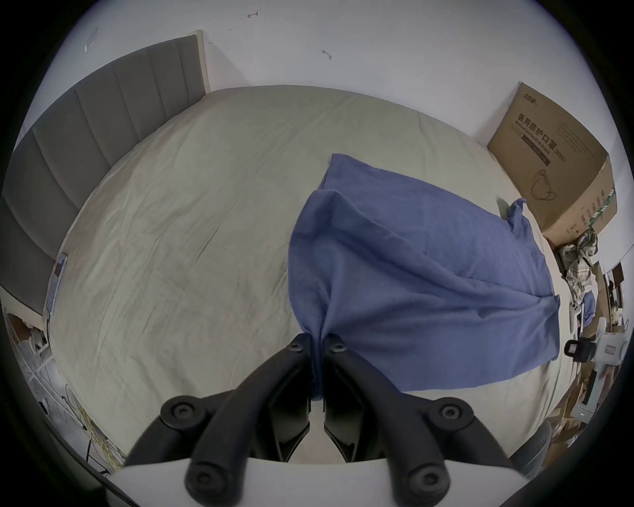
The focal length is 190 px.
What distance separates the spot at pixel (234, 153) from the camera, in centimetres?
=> Close to 28.7cm.
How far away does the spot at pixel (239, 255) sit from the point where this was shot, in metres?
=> The camera is 0.195m from the spot at pixel (239, 255).
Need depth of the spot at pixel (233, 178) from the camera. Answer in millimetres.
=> The spot at pixel (233, 178) sits about 254mm away.
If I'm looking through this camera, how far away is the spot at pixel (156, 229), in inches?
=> 7.9in, roughly.
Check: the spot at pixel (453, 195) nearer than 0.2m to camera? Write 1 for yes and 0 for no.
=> 0
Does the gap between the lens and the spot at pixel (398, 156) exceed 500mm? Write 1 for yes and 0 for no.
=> 0
